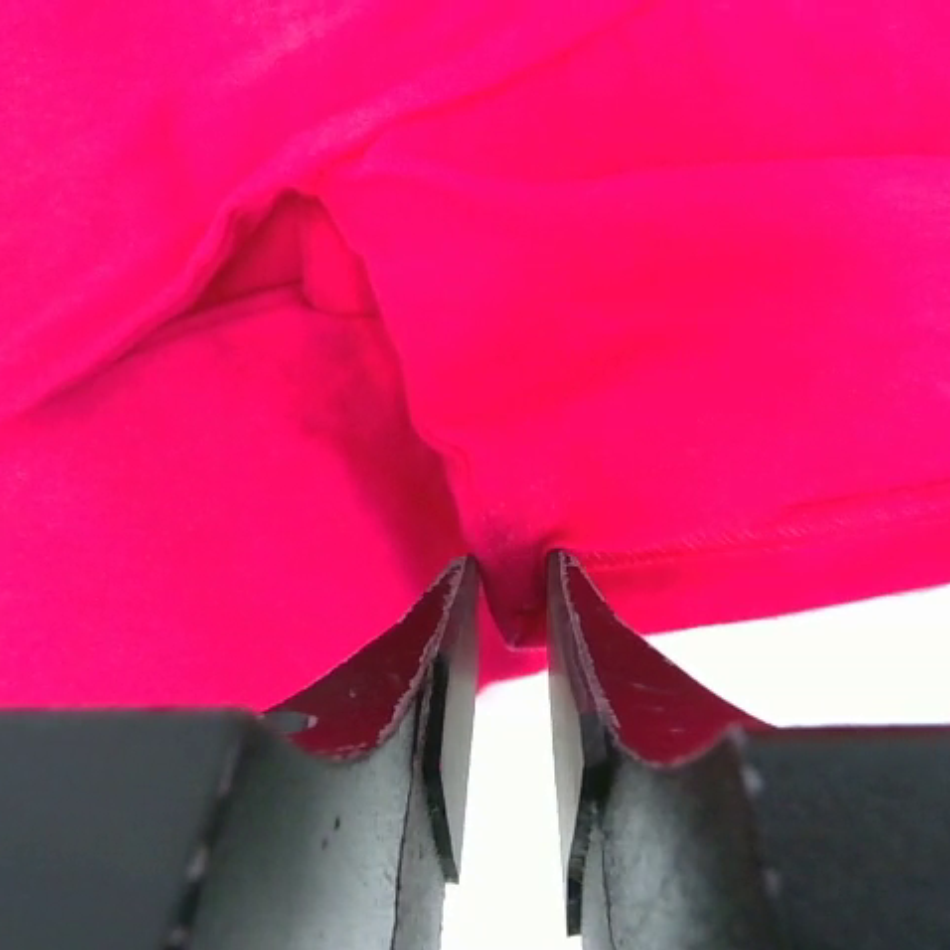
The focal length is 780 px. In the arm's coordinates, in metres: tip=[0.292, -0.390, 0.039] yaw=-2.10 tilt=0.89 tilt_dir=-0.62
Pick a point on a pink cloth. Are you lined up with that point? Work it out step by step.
Pink cloth: at (279, 307)
Where the gripper would land if lowered vertically: (508, 576)
Gap right in the image ≈ -0.046 m
Gap up in the image ≈ 0.055 m
Image right, in the arm's axes = (cos(yaw), sin(yaw)) = (cos(-2.10), sin(-2.10)) = (-0.505, -0.863)
Image up, in the arm's axes = (-sin(yaw), cos(yaw)) = (0.863, -0.505)
Move = gap right · image right + gap up · image up = -0.046 · (-0.505, -0.863) + 0.055 · (0.863, -0.505) = (0.071, 0.012) m
Goal = tip + move = (0.292, -0.390) + (0.071, 0.012) = (0.363, -0.378) m
Length of the move = √(0.071² + 0.012²) = 0.072 m
Lined up (within 0.02 m)? 0.072 ≥ 0.02, so no
